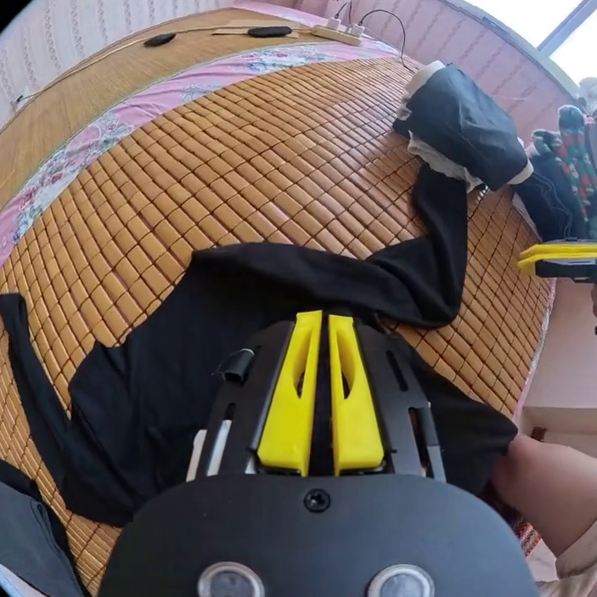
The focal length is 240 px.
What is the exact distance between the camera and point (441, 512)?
3.6 centimetres

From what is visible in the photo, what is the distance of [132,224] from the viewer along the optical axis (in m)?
0.32

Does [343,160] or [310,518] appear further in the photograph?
[343,160]

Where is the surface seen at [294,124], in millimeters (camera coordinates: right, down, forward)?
(-17, -353, 416)

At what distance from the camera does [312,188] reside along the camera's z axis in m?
0.37

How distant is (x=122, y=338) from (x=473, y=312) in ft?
1.78

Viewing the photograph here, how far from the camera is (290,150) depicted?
0.39m

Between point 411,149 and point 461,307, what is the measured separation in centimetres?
35.7

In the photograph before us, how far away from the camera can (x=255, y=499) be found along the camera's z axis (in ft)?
0.15

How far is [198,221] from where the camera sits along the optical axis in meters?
0.33

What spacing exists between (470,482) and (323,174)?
0.58 metres

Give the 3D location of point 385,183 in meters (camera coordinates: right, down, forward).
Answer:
(0.156, -0.218, 0.399)

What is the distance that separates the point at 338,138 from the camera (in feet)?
1.37

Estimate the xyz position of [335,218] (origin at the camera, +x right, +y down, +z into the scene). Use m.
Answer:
(0.055, -0.125, 0.360)

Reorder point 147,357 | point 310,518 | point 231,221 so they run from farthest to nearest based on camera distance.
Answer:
point 231,221, point 147,357, point 310,518

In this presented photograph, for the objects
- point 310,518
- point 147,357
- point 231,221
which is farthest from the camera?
point 231,221

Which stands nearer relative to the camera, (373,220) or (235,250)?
(235,250)

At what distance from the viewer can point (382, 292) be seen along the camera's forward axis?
311 millimetres

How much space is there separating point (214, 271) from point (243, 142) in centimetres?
26.6

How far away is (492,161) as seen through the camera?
1.031 ft

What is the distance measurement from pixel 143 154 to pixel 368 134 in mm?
454

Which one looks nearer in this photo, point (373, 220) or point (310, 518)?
point (310, 518)

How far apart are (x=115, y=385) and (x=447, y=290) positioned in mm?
507
